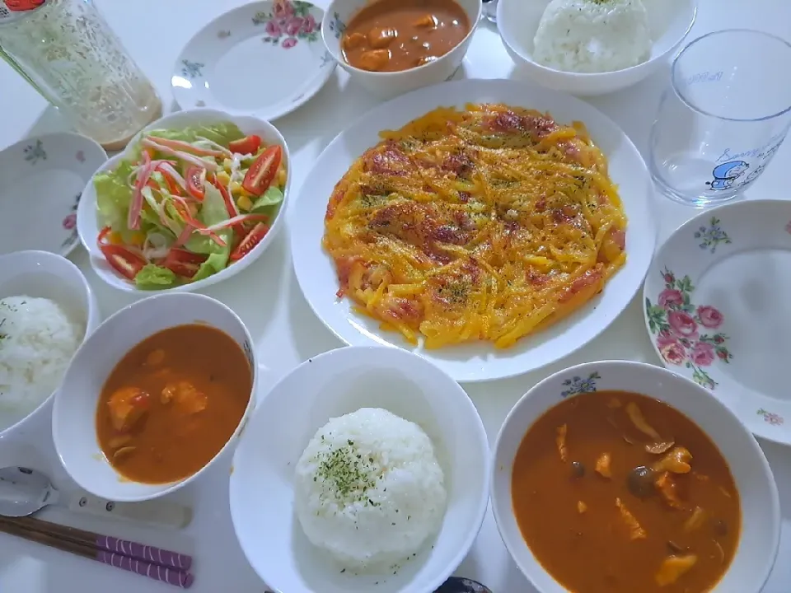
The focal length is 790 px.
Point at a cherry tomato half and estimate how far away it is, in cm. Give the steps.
Pixel: (263, 170)
Endpoints: (250, 192), (278, 146)
Apparent size = √((278 − 250)² + (192 − 146)²) = 54 px
Actual size ≈ 4.0 cm
Depth = focal length × actual size / apparent size = 790 × 4.0 / 54 = 58.5 cm
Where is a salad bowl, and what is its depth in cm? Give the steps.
Pixel: (185, 203)
Endpoints: (90, 259), (286, 145)
Apparent size = √((286 − 90)² + (259 − 145)²) = 227 px
Actual size ≈ 16.5 cm
Depth = focal length × actual size / apparent size = 790 × 16.5 / 227 = 57.4 cm
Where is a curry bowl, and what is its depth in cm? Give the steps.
Pixel: (154, 396)
Endpoints: (77, 482), (233, 312)
Apparent size = √((233 − 77)² + (482 − 312)²) = 231 px
Actual size ≈ 14.3 cm
Depth = focal length × actual size / apparent size = 790 × 14.3 / 231 = 48.9 cm
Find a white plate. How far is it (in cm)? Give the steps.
Pixel: (472, 354)
Endpoints: (292, 231), (652, 228)
Apparent size = √((652 − 292)² + (231 − 228)²) = 360 px
Actual size ≈ 24.3 cm
Depth = focal length × actual size / apparent size = 790 × 24.3 / 360 = 53.3 cm
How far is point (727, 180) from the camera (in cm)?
51.2
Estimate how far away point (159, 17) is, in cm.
74.8
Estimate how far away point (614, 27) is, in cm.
55.1
